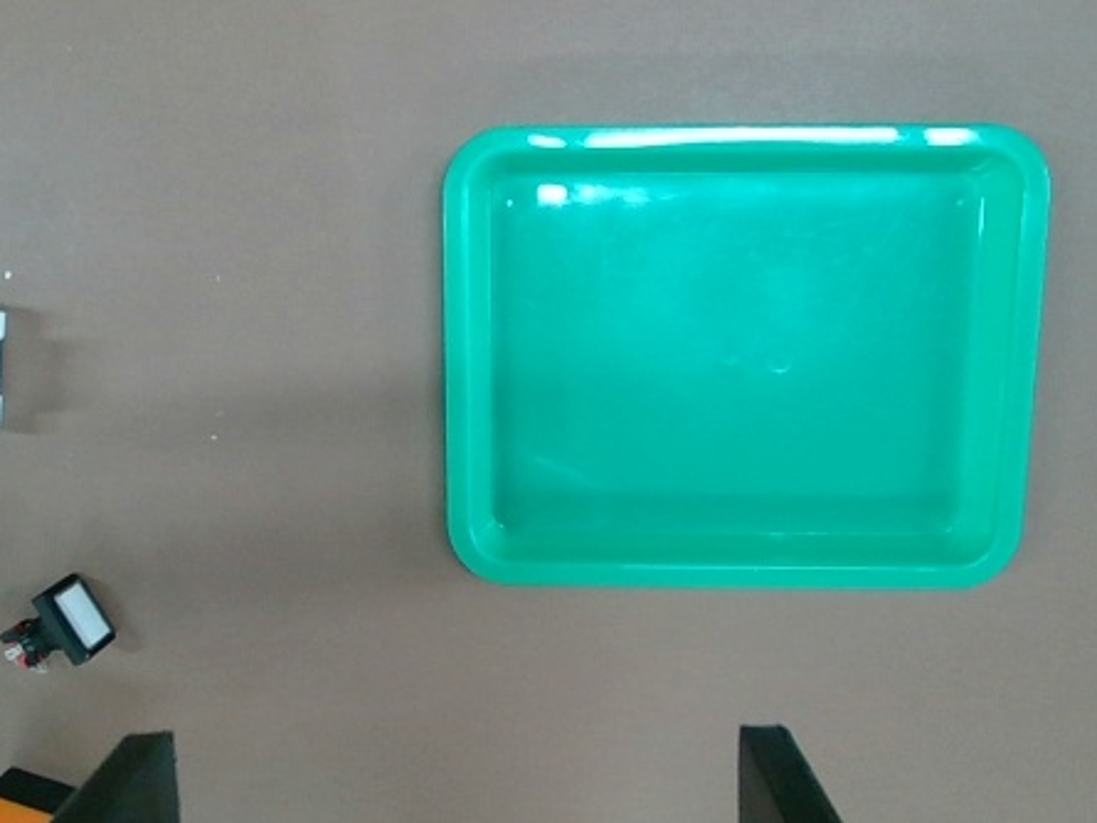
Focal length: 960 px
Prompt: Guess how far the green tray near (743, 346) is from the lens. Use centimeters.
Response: Around 56.4 cm.

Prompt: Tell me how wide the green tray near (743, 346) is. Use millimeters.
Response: It's about 335 mm across.

